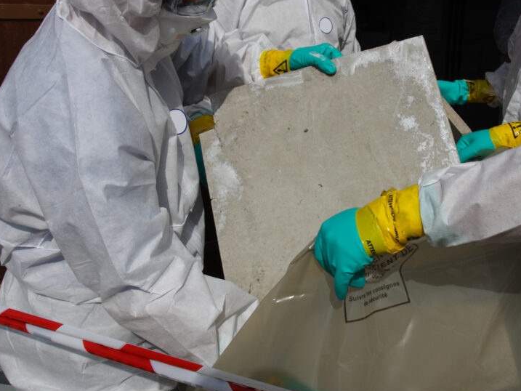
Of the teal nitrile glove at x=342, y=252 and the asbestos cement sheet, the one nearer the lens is the teal nitrile glove.
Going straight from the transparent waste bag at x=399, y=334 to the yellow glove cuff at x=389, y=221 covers 0.204 m.
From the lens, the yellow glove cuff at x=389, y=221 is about 0.971 m away.
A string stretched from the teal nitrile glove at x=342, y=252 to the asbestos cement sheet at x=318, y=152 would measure 0.318 m.
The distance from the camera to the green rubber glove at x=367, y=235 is 0.975 m.
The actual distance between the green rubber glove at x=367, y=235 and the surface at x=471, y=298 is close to 0.229 m.
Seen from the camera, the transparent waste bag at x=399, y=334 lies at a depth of 1.018 m.
